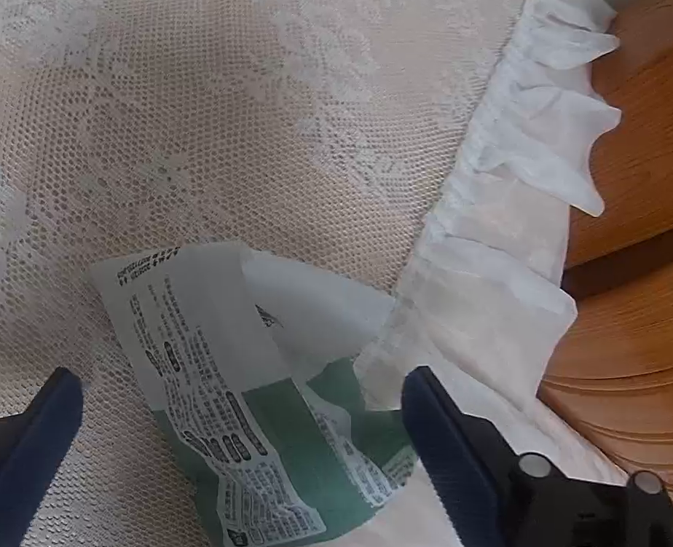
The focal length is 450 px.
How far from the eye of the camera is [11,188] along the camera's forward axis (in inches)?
4.32

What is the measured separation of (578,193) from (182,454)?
21.7 cm

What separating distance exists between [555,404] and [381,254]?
1.950ft

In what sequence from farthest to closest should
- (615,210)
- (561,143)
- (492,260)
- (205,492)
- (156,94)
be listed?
(615,210)
(561,143)
(492,260)
(156,94)
(205,492)

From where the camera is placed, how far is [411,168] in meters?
0.173

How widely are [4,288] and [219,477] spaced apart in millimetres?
84

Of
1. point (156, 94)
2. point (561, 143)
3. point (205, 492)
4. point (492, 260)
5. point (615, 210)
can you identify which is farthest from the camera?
point (615, 210)

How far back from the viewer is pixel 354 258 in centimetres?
15.7

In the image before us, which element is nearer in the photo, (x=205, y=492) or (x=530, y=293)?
(x=205, y=492)

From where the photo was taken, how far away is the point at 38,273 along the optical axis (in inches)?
4.39

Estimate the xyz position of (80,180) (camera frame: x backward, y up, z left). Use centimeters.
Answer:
(-12.0, 2.9, 7.8)

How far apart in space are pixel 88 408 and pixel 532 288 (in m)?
0.178

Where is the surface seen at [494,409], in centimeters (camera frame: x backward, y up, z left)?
(-16.9, -5.5, -6.6)

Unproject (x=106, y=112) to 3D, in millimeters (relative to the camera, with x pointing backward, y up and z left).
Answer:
(-125, 53, 73)

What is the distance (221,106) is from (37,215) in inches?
2.83

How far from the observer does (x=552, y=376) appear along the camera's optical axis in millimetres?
516

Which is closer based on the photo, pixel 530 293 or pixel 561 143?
pixel 530 293

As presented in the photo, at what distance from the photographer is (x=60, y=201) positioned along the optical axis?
0.117m

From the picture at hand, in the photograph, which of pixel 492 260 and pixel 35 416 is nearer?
pixel 35 416

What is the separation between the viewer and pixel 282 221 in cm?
14.7

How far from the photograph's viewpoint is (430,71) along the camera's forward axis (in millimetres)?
186

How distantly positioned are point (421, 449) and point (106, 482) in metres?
0.092

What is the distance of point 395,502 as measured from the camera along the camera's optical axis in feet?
0.479
